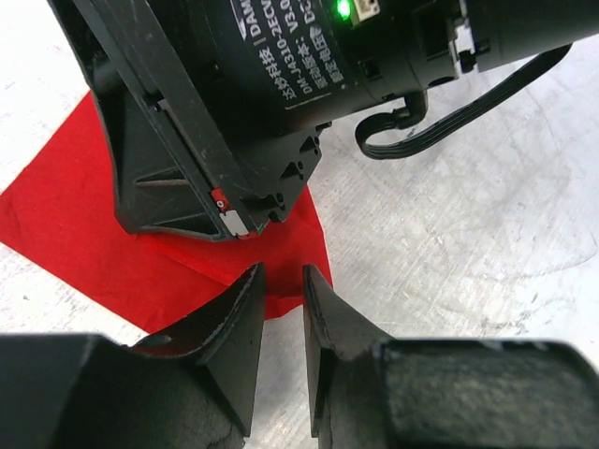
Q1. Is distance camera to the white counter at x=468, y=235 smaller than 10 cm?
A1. no

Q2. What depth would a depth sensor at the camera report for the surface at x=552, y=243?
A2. about 22.9 cm

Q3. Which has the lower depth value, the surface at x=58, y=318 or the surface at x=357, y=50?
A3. the surface at x=357, y=50

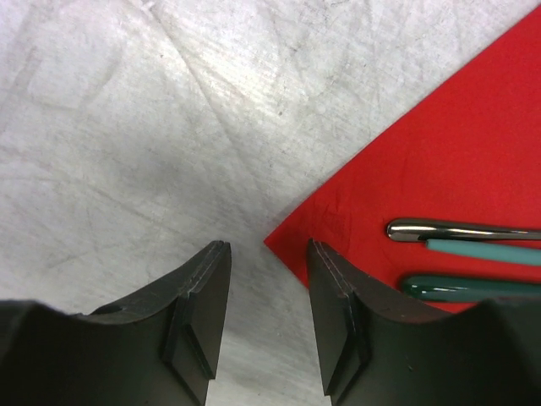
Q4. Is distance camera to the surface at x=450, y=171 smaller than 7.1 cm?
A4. no

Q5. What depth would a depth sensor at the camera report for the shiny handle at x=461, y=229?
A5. about 15.5 cm

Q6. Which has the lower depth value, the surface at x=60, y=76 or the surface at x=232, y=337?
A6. the surface at x=60, y=76

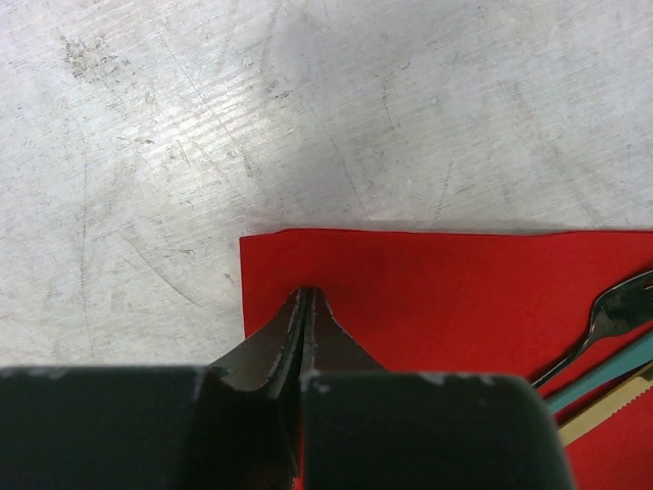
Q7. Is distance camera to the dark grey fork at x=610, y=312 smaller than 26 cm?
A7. yes

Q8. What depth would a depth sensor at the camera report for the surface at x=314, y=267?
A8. about 14.6 cm

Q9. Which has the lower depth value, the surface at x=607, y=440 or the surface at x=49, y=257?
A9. the surface at x=49, y=257

